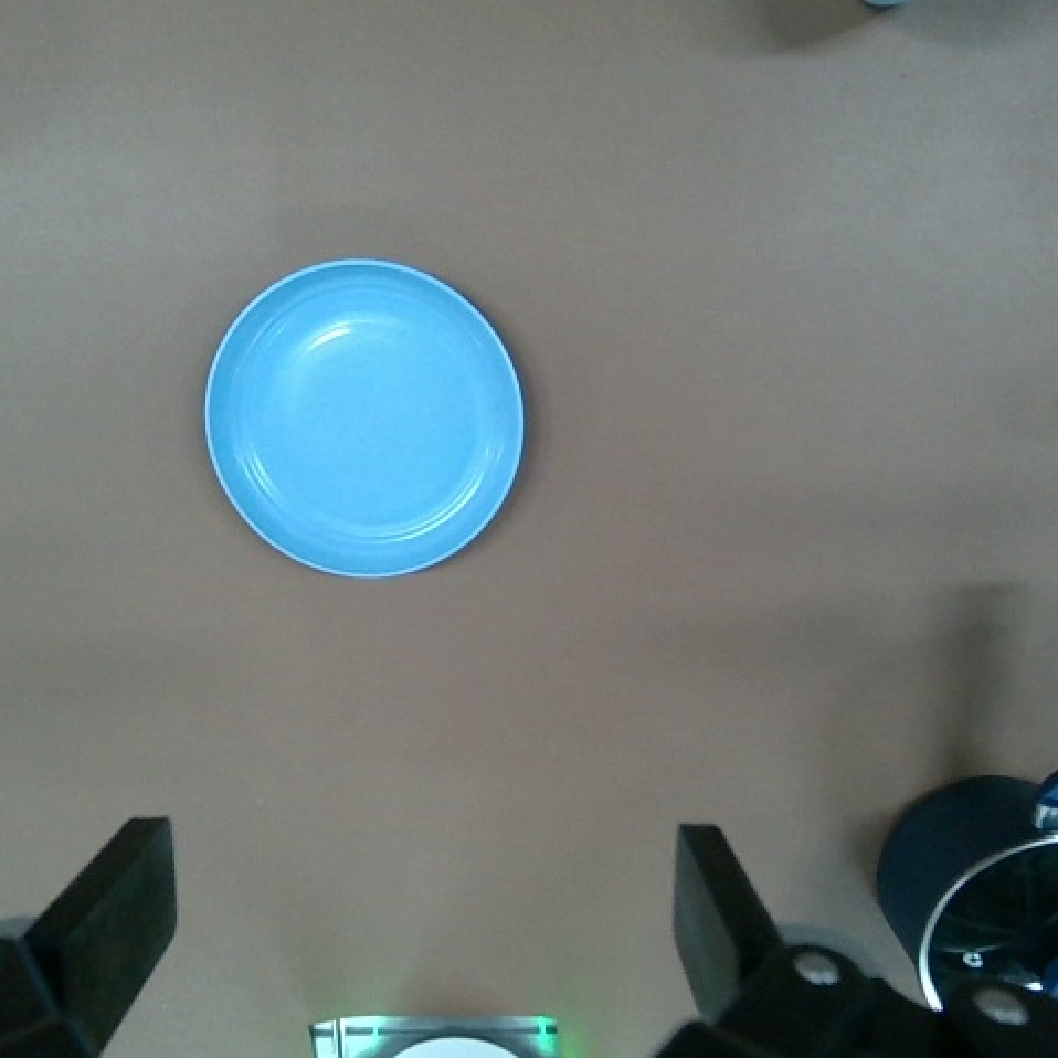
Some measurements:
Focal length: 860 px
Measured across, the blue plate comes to 200 millimetres.
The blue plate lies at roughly 548 millimetres from the camera.
